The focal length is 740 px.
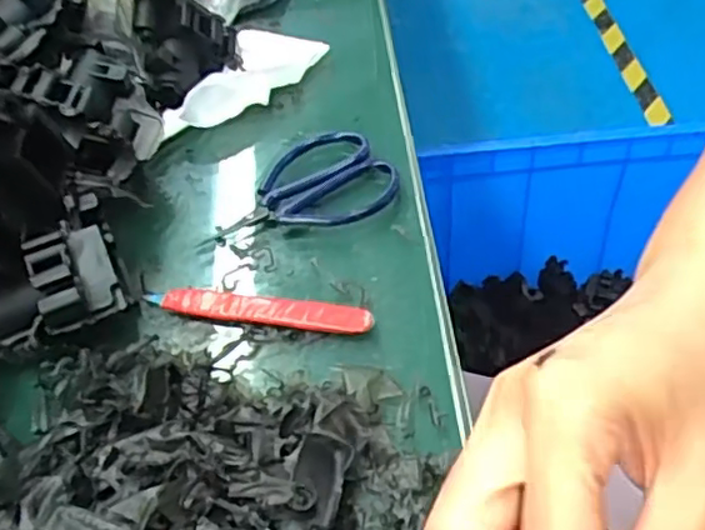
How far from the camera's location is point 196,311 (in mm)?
371

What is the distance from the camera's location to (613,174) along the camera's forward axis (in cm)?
113.5

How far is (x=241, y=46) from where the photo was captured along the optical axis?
50.9cm

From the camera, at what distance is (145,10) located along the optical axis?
479 millimetres

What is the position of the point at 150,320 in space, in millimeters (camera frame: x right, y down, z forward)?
(-102, 28, 376)

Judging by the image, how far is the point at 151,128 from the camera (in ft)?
1.431

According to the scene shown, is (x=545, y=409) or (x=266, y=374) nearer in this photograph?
(x=545, y=409)

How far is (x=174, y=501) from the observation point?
0.894 ft

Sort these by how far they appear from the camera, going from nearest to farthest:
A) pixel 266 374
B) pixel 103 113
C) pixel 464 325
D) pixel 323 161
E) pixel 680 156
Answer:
1. pixel 266 374
2. pixel 103 113
3. pixel 323 161
4. pixel 680 156
5. pixel 464 325

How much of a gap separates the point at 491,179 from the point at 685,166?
28.8cm

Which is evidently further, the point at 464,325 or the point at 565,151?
the point at 464,325

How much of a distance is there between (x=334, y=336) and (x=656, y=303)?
17.8 centimetres

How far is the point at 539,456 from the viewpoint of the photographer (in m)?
0.181

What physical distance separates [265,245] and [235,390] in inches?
3.79

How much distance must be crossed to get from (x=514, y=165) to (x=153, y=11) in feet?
2.420

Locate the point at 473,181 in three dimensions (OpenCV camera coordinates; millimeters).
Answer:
(186, -128, 1143)

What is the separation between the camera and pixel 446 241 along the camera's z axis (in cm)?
123.8

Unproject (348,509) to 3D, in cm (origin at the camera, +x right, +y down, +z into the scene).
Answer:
(-0.2, 9.8, 29.7)

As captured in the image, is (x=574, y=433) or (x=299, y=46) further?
(x=299, y=46)

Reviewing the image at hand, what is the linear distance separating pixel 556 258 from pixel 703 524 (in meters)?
1.124

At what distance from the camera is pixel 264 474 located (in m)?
0.289

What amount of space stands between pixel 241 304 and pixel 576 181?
887 millimetres

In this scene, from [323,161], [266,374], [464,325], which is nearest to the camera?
[266,374]
